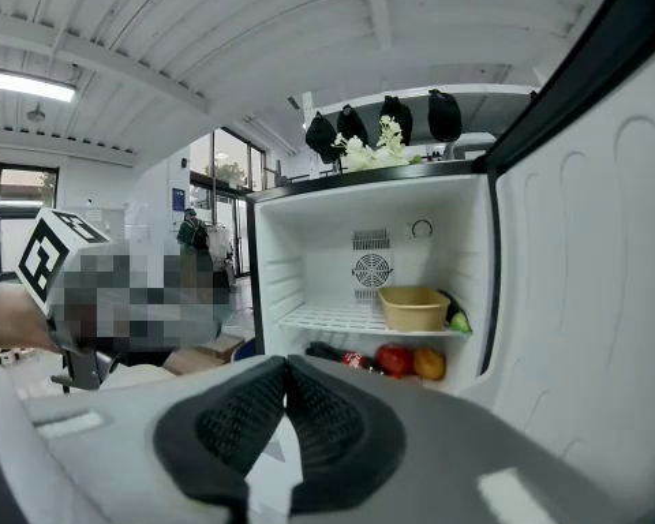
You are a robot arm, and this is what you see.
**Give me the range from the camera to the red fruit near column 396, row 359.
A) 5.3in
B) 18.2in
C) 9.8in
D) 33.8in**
B

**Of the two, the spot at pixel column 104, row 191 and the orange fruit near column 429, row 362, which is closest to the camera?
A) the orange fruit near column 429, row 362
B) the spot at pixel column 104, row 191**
A

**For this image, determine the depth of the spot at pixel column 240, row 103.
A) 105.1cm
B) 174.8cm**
B

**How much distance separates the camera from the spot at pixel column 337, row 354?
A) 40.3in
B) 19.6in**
B

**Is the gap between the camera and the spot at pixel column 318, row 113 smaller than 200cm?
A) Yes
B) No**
A

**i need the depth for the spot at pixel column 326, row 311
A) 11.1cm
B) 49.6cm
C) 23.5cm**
B

